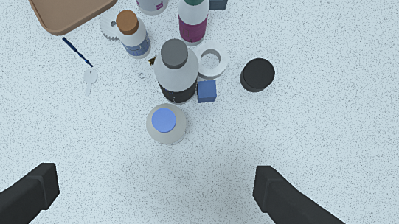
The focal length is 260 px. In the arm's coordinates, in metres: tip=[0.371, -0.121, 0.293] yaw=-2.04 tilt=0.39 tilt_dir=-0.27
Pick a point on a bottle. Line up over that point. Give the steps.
Bottle: at (167, 124)
Spot straight below the gripper: (176, 162)
Offset right in the image ≈ -0.008 m
Offset up in the image ≈ 0.051 m
Image right, in the arm's axes = (cos(yaw), sin(yaw)) = (cos(-2.04), sin(-2.04)) = (-0.452, -0.892)
Image up, in the arm's axes = (-sin(yaw), cos(yaw)) = (0.892, -0.452)
Move = offset right × image right + offset up × image up = -0.008 × (-0.452, -0.892) + 0.051 × (0.892, -0.452) = (0.049, -0.016) m
New position = tip + move = (0.371, -0.121) + (0.049, -0.016) = (0.420, -0.137) m
Distance to move = √(0.049² + (-0.016)²) = 0.052 m
Lined up before the move (within 0.02 m)? 0.052 ≥ 0.02, so no
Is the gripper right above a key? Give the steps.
Key: at (90, 80)
Spot straight below the gripper: (176, 162)
Offset right in the image ≈ -0.152 m
Offset up in the image ≈ 0.141 m
Image right, in the arm's axes = (cos(yaw), sin(yaw)) = (cos(-2.04), sin(-2.04)) = (-0.452, -0.892)
Image up, in the arm's axes = (-sin(yaw), cos(yaw)) = (0.892, -0.452)
Move = offset right × image right + offset up × image up = -0.152 × (-0.452, -0.892) + 0.141 × (0.892, -0.452) = (0.194, 0.072) m
New position = tip + move = (0.371, -0.121) + (0.194, 0.072) = (0.565, -0.049) m
Distance to move = √(0.194² + 0.072²) = 0.207 m
Lined up (within 0.02 m)? 0.207 ≥ 0.02, so no
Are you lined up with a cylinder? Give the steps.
Cylinder: at (256, 75)
Spot straight below the gripper: (176, 162)
Offset right in the image ≈ 0.124 m
Offset up in the image ≈ 0.138 m
Image right, in the arm's axes = (cos(yaw), sin(yaw)) = (cos(-2.04), sin(-2.04)) = (-0.452, -0.892)
Image up, in the arm's axes = (-sin(yaw), cos(yaw)) = (0.892, -0.452)
Move = offset right × image right + offset up × image up = 0.124 × (-0.452, -0.892) + 0.138 × (0.892, -0.452) = (0.067, -0.173) m
New position = tip + move = (0.371, -0.121) + (0.067, -0.173) = (0.438, -0.294) m
Distance to move = √(0.067² + (-0.173)²) = 0.186 m
Lined up (within 0.02 m)? 0.186 ≥ 0.02, so no
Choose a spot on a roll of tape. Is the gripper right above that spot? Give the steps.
Roll of tape: at (215, 51)
Spot straight below the gripper: (176, 162)
Offset right in the image ≈ 0.062 m
Offset up in the image ≈ 0.181 m
Image right, in the arm's axes = (cos(yaw), sin(yaw)) = (cos(-2.04), sin(-2.04)) = (-0.452, -0.892)
Image up, in the arm's axes = (-sin(yaw), cos(yaw)) = (0.892, -0.452)
Move = offset right × image right + offset up × image up = 0.062 × (-0.452, -0.892) + 0.181 × (0.892, -0.452) = (0.133, -0.137) m
New position = tip + move = (0.371, -0.121) + (0.133, -0.137) = (0.504, -0.258) m
Distance to move = √(0.133² + (-0.137)²) = 0.191 m
Lined up (within 0.02 m)? 0.191 ≥ 0.02, so no
